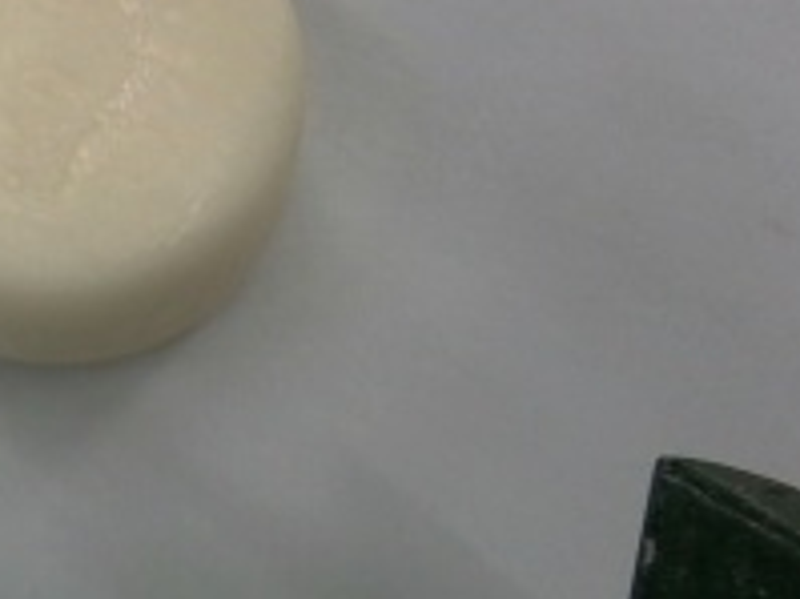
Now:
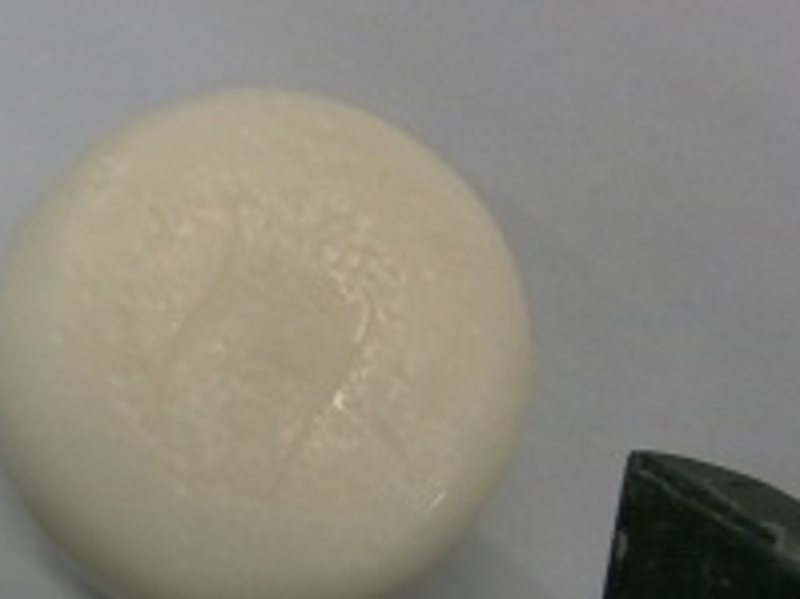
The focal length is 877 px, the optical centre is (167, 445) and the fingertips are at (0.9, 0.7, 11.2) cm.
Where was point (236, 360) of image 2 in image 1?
[23, 68]
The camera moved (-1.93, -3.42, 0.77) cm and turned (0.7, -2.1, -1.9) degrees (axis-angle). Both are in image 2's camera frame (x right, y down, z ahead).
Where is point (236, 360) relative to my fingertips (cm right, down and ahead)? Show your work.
In image 1: (23, 68)
Lens distortion: small
Without the rotation = (23, 68) rotated by (-0.7, 2.1, 1.9) degrees = (69, 79)
Parallax in y = 79 − 360 = -281 px
Pixels from centre = 79 − 445 = -366 px
Depth = (focal length × move down − pixels from centre × move ahead) ÷ parallax = (877 × (-3.42) − (-366) × 0.77) ÷ (-281) = (-2999.34 − (-281.82)) ÷ (-281) = -2717.52 ÷ (-281) = 9.7 cm
Right of the camera = (x − centre x) × depth ÷ focal length = (236 − 167) × 9.7 ÷ 877 = 0.8 cm
Down from the camera = (y − centre y) × depth ÷ focal length = (360 − 445) × 9.7 ÷ 877 = -0.9 cm
Offset = (right, down, depth) − fingertips = (0.8, -0.9, 9.7) − (0.9, 0.7, 11.2) = (-0.1, -1.6, -1.5) cm
Between the fingers? no
